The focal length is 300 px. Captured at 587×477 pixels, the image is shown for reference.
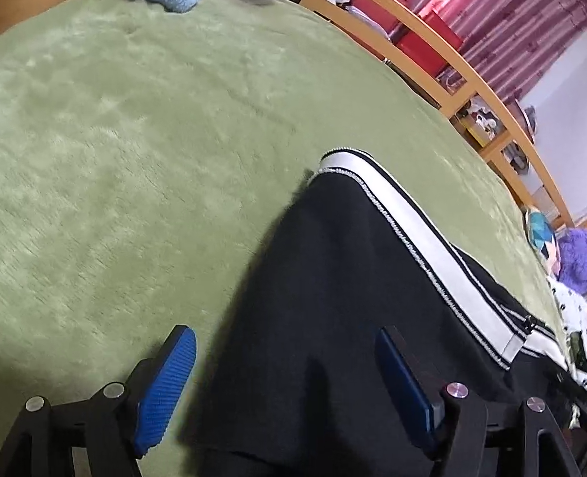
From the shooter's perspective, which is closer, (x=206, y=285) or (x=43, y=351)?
(x=43, y=351)

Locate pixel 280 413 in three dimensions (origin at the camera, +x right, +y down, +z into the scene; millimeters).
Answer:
(-6, 80, 122)

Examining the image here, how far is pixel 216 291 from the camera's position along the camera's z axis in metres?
0.16

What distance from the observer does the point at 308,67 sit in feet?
1.62

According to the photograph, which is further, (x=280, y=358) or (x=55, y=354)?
(x=280, y=358)

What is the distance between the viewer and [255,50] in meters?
0.42

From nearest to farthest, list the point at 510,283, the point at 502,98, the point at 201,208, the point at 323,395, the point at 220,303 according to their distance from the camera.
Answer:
the point at 323,395, the point at 220,303, the point at 201,208, the point at 510,283, the point at 502,98

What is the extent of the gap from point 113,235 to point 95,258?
0.69 inches

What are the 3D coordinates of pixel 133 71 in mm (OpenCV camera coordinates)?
(-156, -167, 232)

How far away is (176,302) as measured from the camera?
0.14 metres

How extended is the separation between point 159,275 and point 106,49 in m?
0.28

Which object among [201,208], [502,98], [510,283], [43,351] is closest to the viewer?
[43,351]

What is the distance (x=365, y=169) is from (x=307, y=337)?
148 millimetres

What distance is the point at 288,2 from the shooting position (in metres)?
0.79

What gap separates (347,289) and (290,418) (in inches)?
3.30

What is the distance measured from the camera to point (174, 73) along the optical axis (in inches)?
10.45

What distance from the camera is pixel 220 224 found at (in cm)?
19.0

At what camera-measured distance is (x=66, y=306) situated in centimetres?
10.7

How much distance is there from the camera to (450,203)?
499 millimetres

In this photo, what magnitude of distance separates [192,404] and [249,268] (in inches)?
3.51

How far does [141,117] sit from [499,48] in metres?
2.72

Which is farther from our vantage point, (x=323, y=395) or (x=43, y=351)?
(x=323, y=395)

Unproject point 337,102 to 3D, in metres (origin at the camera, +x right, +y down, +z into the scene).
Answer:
(0.073, -0.224, 0.456)
